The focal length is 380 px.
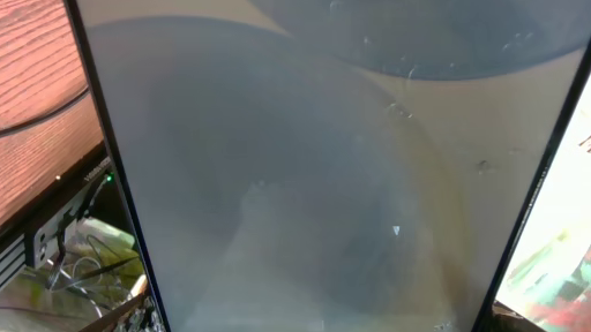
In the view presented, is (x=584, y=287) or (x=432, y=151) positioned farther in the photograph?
(x=584, y=287)

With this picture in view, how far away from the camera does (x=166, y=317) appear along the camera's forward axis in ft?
0.291

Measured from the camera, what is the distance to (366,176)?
68 mm

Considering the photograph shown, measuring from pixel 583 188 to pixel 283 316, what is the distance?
1.118 meters

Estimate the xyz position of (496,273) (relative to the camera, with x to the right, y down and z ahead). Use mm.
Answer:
(42, 22, 74)

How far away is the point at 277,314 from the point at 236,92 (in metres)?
0.051

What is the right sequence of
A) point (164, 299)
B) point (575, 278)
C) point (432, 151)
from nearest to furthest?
point (432, 151) < point (164, 299) < point (575, 278)

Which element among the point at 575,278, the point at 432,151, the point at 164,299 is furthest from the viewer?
the point at 575,278

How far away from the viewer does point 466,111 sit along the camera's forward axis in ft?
0.198

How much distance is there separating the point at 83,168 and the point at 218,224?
1.361 ft

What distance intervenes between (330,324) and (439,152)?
0.048 metres

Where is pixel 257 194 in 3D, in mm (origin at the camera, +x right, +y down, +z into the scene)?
(-7, 5, 72)

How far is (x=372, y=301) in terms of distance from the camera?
0.264 feet

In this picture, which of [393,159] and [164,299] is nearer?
[393,159]

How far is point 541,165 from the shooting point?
6.3 centimetres

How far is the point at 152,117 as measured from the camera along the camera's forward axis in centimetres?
6.7

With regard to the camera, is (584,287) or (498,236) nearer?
(498,236)

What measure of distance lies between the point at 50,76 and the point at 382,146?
33.7cm

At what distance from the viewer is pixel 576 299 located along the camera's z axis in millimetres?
1151

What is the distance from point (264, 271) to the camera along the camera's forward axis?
80 mm

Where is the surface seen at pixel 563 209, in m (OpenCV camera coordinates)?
(0.734, 0.118, 0.964)

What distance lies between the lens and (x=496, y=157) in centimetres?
6.3

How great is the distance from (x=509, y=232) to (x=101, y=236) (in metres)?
0.458
